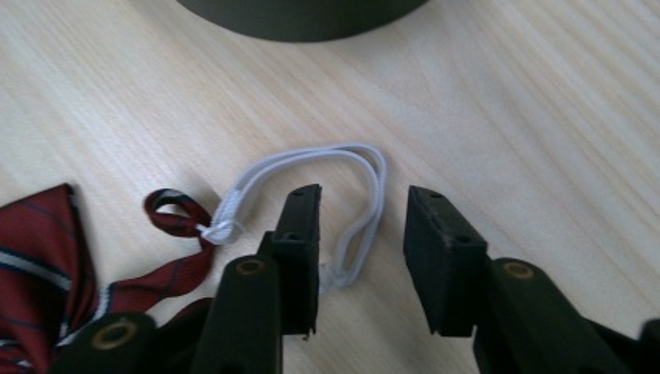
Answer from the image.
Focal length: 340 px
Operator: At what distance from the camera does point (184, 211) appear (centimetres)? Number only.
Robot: 11.7
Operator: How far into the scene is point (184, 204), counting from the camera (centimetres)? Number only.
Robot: 11.4
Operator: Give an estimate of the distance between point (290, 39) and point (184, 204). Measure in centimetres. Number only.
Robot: 6.8
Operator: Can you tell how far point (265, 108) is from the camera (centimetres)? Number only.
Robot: 12.0
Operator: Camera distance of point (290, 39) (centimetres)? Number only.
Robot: 11.8
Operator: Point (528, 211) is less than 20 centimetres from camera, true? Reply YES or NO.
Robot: YES
